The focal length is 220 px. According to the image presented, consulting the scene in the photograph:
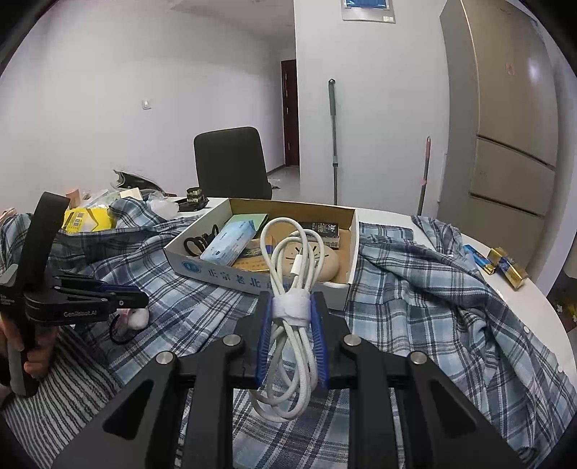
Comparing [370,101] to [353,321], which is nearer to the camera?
[353,321]

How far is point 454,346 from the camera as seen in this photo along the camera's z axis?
6.27 inches

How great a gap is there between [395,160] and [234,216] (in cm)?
115.4

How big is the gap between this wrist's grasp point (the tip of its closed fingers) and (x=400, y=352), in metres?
0.123

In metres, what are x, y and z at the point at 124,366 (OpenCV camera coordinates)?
(-0.160, 0.124, 0.148)

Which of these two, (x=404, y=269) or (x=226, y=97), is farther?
(x=226, y=97)

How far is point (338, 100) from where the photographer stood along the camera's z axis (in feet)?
3.690

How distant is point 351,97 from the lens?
3.546 ft

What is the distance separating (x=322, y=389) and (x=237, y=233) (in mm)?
205

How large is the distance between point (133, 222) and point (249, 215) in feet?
0.756

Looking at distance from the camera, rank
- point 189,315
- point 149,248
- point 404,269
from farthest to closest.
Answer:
point 149,248 > point 404,269 > point 189,315

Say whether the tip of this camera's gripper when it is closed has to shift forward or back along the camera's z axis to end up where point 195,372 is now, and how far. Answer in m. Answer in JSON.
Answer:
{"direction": "back", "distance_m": 0.064}

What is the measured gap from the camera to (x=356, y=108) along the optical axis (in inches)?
43.58

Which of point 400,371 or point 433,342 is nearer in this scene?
point 400,371

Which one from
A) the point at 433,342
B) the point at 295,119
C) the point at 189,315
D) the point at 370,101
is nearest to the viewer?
the point at 433,342

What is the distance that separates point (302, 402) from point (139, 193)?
57.4cm

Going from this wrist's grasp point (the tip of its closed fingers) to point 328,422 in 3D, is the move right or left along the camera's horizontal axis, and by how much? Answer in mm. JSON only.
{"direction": "right", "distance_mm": 29}

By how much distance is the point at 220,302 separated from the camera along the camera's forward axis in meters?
0.238

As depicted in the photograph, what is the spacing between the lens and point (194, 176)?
2.165 meters

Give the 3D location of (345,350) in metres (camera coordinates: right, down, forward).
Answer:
(0.022, 0.041, 0.074)

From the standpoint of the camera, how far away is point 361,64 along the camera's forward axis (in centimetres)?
94.2

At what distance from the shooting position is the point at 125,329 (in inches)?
7.34

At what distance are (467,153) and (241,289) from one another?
3.443ft

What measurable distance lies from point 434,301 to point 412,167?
1201 millimetres

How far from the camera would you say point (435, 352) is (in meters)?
0.161

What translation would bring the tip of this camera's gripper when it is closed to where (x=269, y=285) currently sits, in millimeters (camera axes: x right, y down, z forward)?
(-20, 11, 103)

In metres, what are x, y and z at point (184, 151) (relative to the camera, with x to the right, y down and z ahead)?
(-1.038, -0.899, 1.941)
